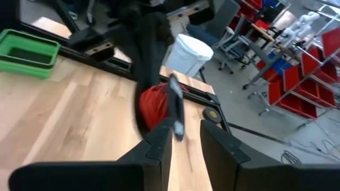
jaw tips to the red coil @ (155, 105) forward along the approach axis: 2.1 inches
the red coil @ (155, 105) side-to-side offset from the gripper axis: 1.0 inches to the left
